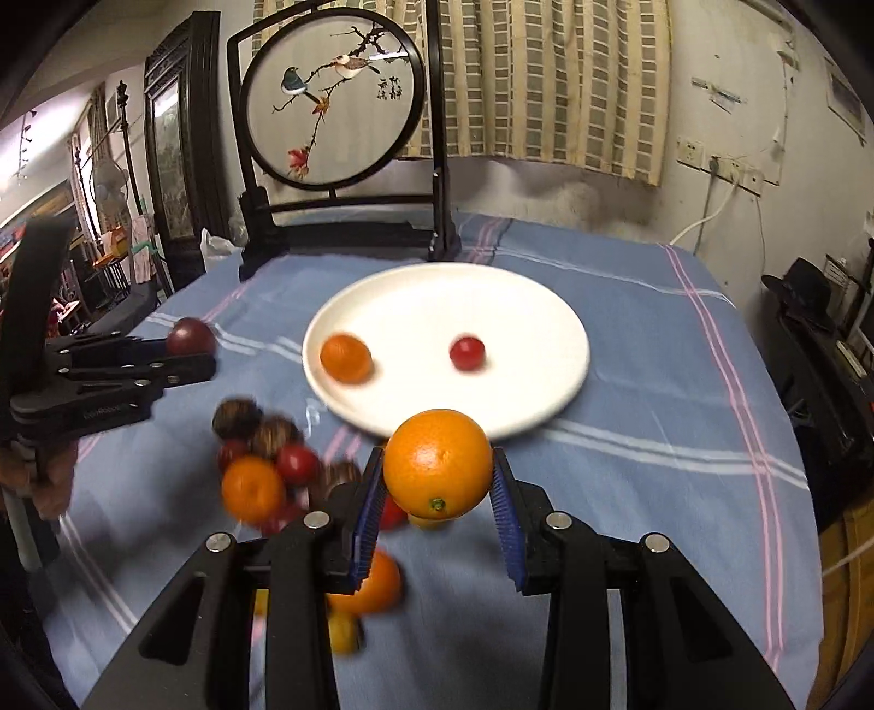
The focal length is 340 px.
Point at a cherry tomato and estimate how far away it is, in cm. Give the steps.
Pixel: (468, 351)
Edge pixels: (449, 353), (484, 353)
Apparent span = 484 - 449 = 35 px
True span: about 2.9 cm
Distance = focal length * true span / apparent span = 340 * 2.9 / 35 = 28.2 cm
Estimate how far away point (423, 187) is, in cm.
103.5
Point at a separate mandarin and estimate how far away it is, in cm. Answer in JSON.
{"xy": [253, 489], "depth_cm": 17.8}
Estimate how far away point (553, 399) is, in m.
0.233
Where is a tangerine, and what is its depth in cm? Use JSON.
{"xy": [438, 454], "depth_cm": 9.9}
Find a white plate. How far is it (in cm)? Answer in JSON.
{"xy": [408, 314], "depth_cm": 36.4}
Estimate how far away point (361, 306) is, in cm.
36.0
